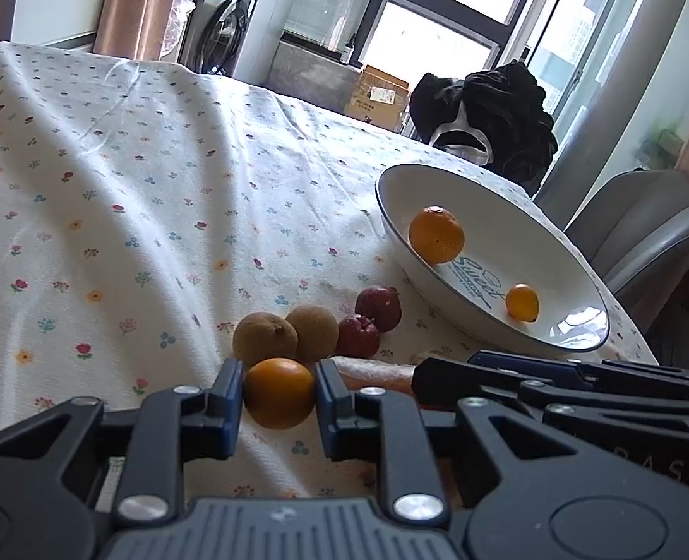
Which is farther out, the plate near column 496, row 242 or the grey chair near column 647, row 230?

grey chair

Which is farther out, the black garment near column 483, row 122 or the small orange near column 279, row 392?

black garment

Which is farther out, the cloth near column 35, row 217 or the spot at column 322, row 206?

spot at column 322, row 206

Which is farther out, the spot at column 372, row 90 or the spot at column 249, row 309?

spot at column 372, row 90

Which is farther out, the spot at column 292, row 130 or the spot at column 556, row 305?

spot at column 292, row 130

